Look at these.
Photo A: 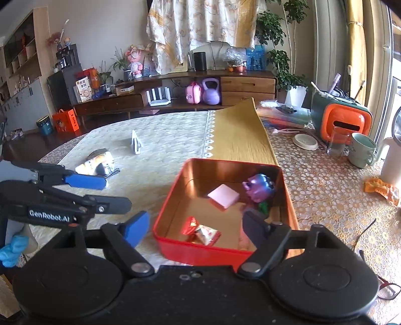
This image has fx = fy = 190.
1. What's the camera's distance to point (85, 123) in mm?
about 2238mm
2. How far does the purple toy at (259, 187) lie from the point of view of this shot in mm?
about 293mm
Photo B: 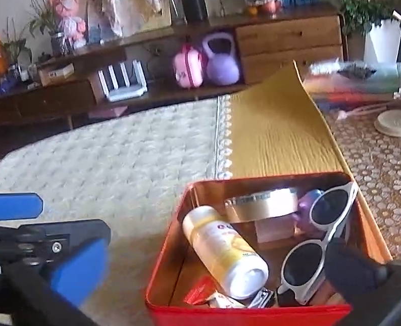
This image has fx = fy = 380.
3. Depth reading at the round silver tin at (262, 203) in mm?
about 347mm
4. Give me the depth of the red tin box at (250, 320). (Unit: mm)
about 252mm
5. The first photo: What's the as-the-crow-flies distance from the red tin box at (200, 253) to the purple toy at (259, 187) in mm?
about 146mm
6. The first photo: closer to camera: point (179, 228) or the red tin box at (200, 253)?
the red tin box at (200, 253)
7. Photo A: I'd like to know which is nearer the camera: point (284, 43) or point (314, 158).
point (314, 158)
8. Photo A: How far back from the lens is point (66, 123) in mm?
about 2080mm
